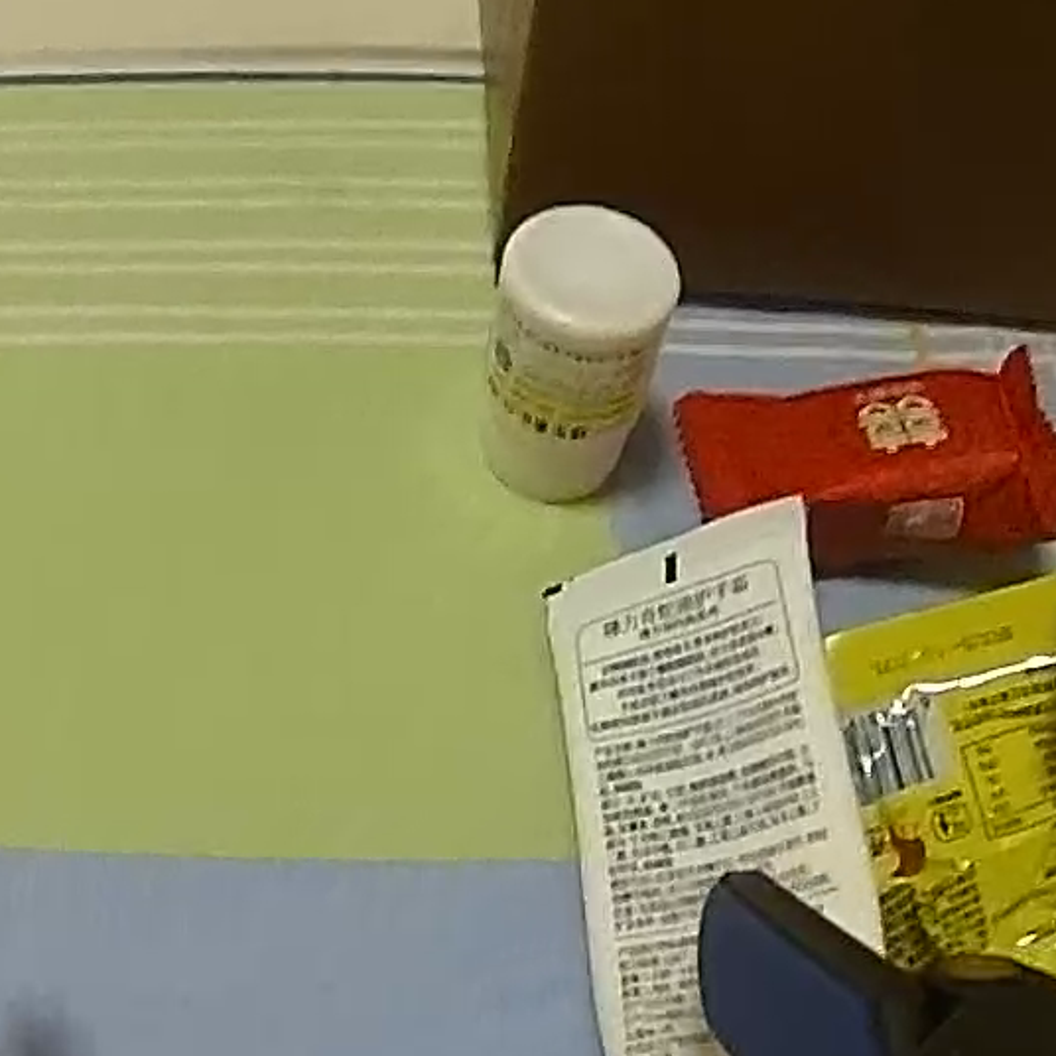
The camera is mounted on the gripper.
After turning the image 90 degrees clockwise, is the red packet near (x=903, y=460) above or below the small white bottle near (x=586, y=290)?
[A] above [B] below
B
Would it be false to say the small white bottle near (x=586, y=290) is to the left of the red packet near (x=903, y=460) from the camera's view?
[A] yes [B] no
B
